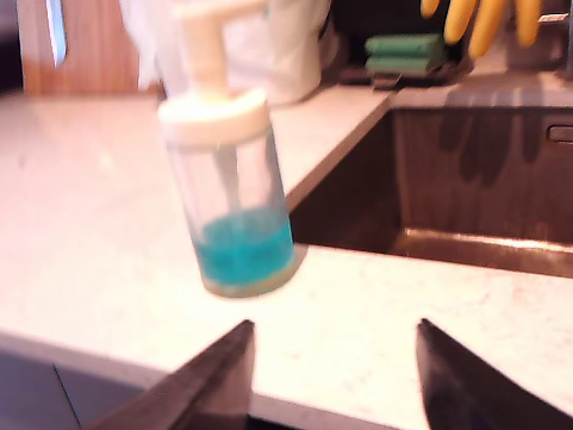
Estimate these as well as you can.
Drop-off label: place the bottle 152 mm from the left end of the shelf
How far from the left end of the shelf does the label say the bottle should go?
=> 152 mm
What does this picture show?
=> A clear pump bottle with some blue-green liquid stands on a pale countertop beside a dark sink, with yellow rubber gloves hanging behind and dark gripper fingers at the bottom edge.
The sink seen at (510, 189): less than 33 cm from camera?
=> no
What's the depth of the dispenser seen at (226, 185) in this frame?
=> 29.5 cm
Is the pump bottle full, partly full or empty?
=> Partly full
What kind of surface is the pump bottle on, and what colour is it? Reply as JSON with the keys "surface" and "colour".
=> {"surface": "countertop", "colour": "off-white"}
